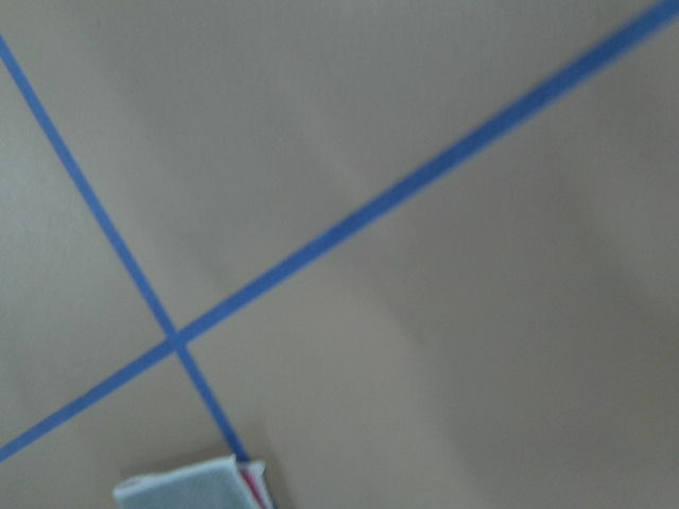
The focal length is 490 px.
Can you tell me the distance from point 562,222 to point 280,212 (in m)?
0.149

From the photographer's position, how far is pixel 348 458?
29.0 centimetres

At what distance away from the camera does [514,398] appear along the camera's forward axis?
0.255 metres

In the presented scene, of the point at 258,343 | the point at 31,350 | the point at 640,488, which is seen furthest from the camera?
the point at 31,350

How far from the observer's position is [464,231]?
0.819 feet

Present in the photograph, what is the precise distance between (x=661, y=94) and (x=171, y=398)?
0.326 m

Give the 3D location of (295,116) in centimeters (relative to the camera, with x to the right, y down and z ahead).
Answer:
(-2.4, -7.5, 26.9)

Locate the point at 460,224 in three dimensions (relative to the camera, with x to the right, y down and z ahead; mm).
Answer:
(62, -15, 250)

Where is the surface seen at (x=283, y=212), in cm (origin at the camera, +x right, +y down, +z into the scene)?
(-3.2, -2.3, 28.1)

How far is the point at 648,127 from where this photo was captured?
8.50 inches

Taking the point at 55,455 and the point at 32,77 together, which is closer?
the point at 32,77

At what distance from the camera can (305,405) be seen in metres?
0.295

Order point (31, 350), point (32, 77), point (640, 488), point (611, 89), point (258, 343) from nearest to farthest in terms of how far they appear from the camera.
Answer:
point (611, 89) < point (640, 488) < point (258, 343) < point (32, 77) < point (31, 350)

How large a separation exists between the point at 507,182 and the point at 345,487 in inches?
7.87

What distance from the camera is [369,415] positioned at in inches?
11.09

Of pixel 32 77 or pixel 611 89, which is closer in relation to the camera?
pixel 611 89

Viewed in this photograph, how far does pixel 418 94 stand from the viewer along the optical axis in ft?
0.807

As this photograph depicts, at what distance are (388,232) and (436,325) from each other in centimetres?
5.6

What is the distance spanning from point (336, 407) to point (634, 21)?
24.4 centimetres

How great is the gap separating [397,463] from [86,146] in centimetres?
27.9

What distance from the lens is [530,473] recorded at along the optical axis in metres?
0.259

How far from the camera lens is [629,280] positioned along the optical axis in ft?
0.751

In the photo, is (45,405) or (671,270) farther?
(45,405)
